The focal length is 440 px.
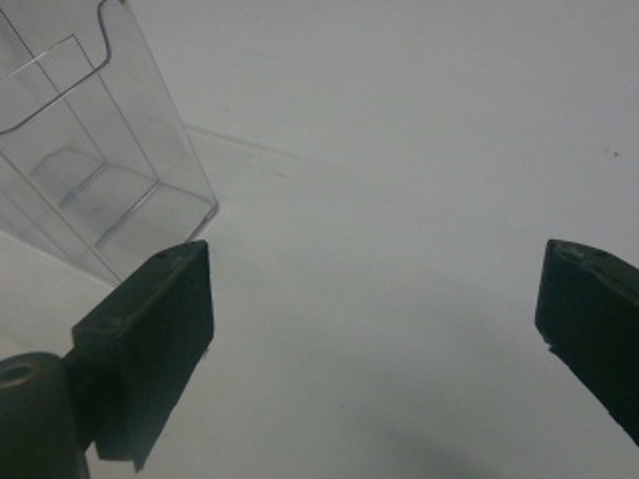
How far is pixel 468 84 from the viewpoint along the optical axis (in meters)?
0.26

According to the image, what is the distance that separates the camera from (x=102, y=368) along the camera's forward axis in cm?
6.3

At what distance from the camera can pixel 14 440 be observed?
0.05 m

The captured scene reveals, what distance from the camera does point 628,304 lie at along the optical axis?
2.73 inches

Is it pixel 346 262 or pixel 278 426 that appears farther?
pixel 346 262

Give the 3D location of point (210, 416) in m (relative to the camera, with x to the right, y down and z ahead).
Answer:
(-0.039, 0.063, 0.156)

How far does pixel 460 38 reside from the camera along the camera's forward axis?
29.9 centimetres

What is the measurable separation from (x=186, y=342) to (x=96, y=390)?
20 millimetres

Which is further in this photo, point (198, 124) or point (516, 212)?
point (198, 124)

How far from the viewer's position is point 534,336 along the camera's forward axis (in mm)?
158

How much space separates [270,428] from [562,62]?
0.881 feet

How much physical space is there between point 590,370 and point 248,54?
31.2 centimetres

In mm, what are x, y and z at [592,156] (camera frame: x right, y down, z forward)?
(136, -41, 211)

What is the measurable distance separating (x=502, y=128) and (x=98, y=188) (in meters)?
0.20

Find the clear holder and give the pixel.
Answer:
[40,128]

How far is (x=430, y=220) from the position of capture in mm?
199

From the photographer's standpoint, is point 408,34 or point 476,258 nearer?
point 476,258

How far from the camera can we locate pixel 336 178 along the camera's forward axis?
0.738ft
